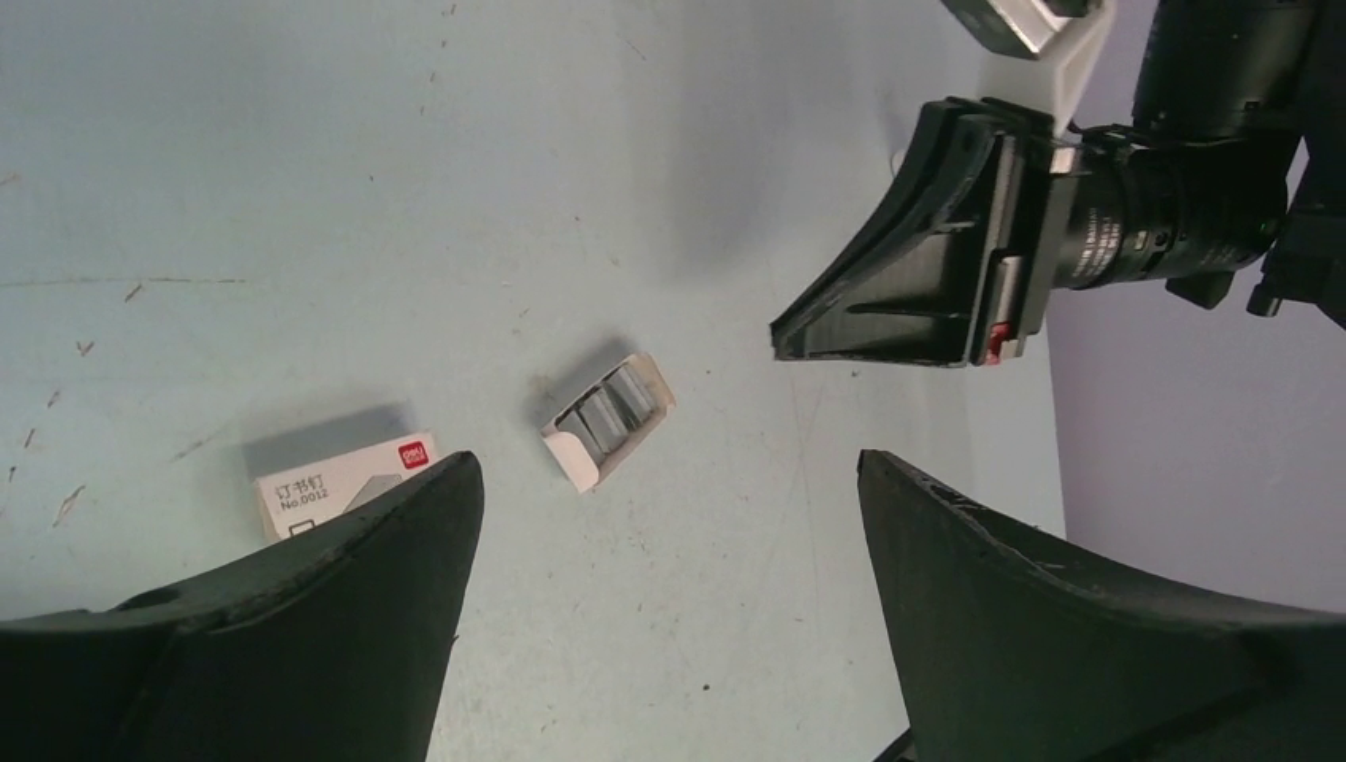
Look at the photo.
At what distance from the camera does the open box appear?
10.8 in
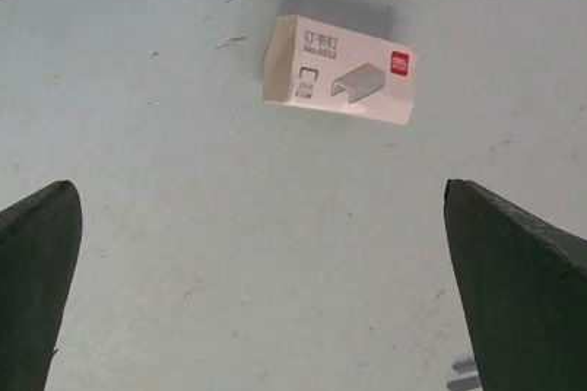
At what distance from the camera does the small white labelled box appear?
8.5 in
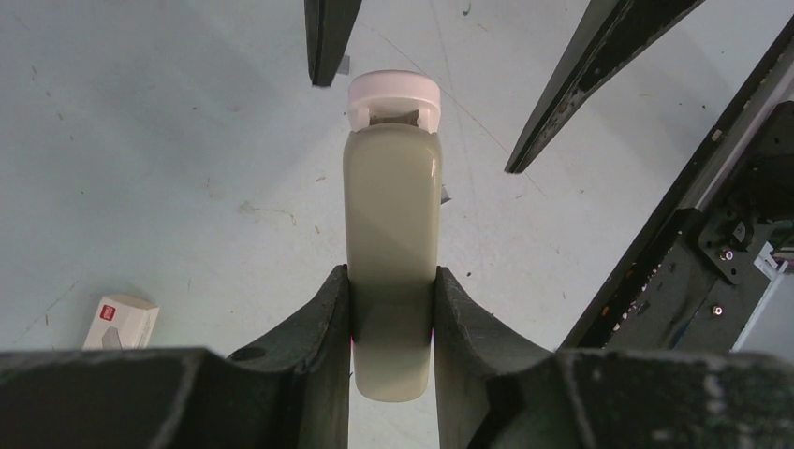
At what distance from the camera does the stapler appear?
4.4 in
